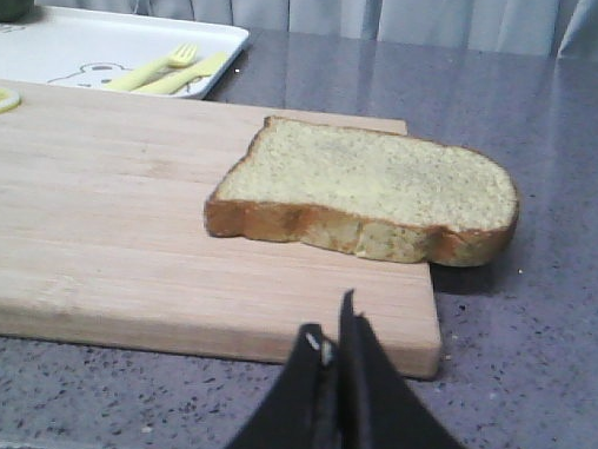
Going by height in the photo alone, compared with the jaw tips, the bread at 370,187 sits higher.
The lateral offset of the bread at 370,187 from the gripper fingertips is 1.8 cm to the right.
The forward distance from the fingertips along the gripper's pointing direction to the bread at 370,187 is 16.6 cm.
